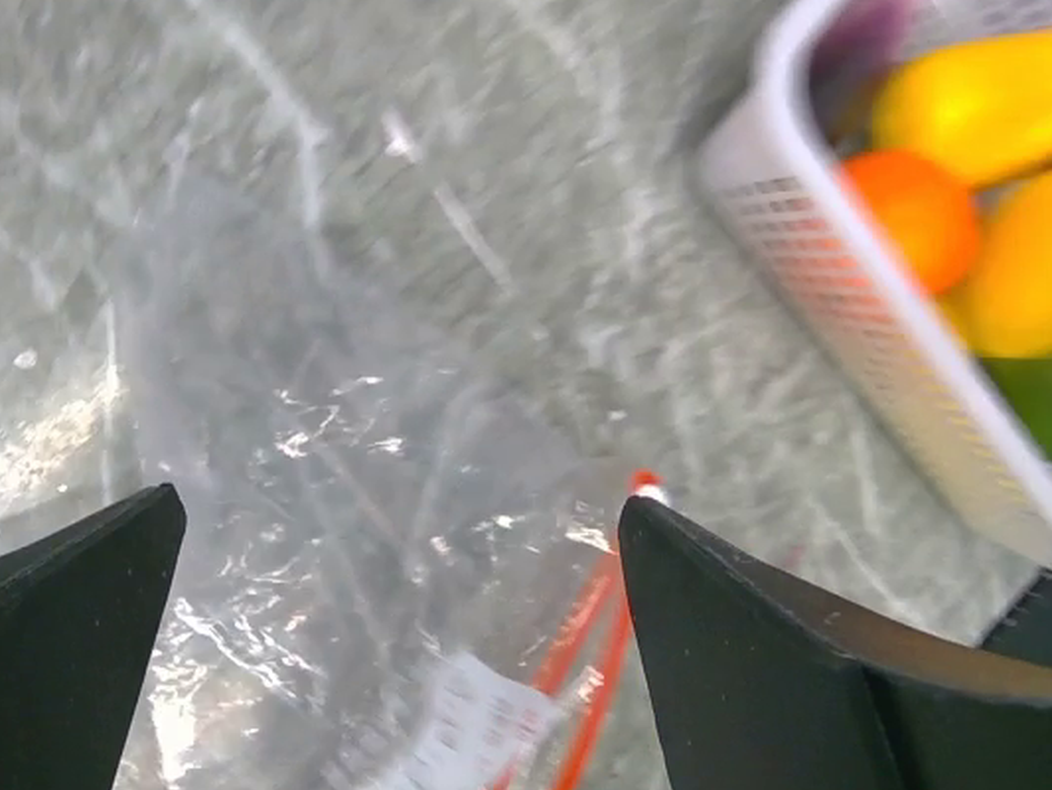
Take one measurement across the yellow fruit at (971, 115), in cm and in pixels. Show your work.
True size ~ 6.5 cm
Edge pixels: (959, 43), (983, 185)
Size in the image = sqrt((983 - 959)**2 + (185 - 43)**2) = 144 px
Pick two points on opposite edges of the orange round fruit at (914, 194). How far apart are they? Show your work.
True size ~ 6.5 cm
Edge pixels: (884, 150), (966, 271)
Size in the image = sqrt((966 - 884)**2 + (271 - 150)**2) = 146 px
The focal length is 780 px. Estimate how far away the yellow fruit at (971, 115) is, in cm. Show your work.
Distance from the camera = focal length * true size / size in the image = 780 * 6.5 / 144 = 35.2 cm
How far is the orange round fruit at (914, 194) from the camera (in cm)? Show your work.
Distance from the camera = focal length * true size / size in the image = 780 * 6.5 / 146 = 34.7 cm
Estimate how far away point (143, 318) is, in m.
0.306
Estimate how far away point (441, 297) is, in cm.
34.4
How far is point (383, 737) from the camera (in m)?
0.341
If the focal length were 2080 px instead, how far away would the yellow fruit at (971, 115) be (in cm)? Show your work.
Distance from the camera = focal length * true size / size in the image = 2080 * 6.5 / 144 = 93.9 cm
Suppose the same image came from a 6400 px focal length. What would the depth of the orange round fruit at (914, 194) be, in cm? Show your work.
Distance from the camera = focal length * true size / size in the image = 6400 * 6.5 / 146 = 284.9 cm
